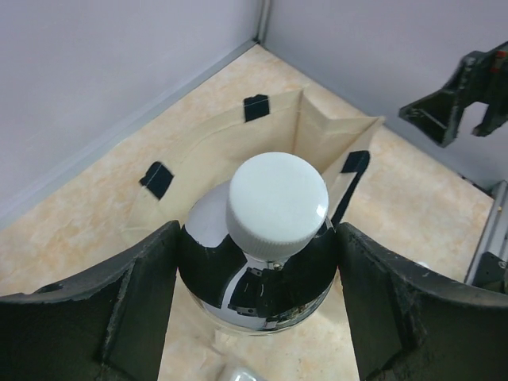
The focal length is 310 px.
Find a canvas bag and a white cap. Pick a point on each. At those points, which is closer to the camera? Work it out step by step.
Canvas bag: pixel (282, 122), depth: about 45.9 cm
White cap: pixel (278, 198), depth: about 10.2 cm
Depths: 10.2 < 45.9
Closer: white cap
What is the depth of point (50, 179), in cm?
56.5
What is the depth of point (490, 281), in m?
0.592
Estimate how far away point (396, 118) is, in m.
0.799
